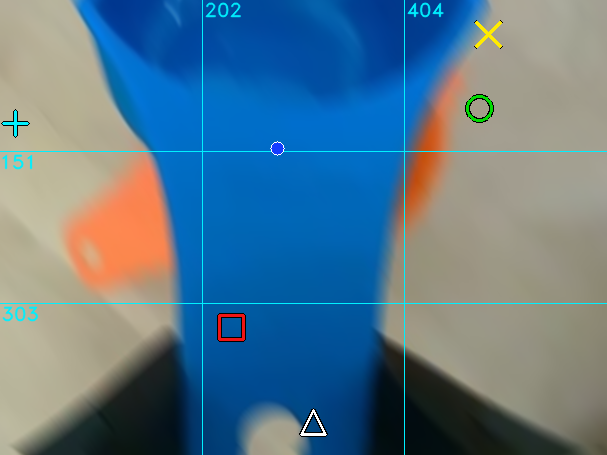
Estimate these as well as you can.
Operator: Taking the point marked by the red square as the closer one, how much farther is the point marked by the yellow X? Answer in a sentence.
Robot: Seen from the camera, the point marked by the yellow X lies further off than the point marked by the red square by about 14.4 centimeters.
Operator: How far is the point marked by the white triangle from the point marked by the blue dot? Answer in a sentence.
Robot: The 3D distance between the point marked by the white triangle and the point marked by the blue dot comes to 4.4 centimeters.
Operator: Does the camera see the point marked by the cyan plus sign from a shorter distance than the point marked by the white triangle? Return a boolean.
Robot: False
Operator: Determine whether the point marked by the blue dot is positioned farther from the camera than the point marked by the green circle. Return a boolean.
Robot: False
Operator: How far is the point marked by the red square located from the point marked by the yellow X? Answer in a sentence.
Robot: The direct distance between the point marked by the red square and the point marked by the yellow X works out to 18.5 centimeters.
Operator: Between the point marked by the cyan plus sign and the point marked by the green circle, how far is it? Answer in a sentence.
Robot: Measured point to point, the point marked by the green circle and the point marked by the cyan plus sign are 19.7 centimeters apart.
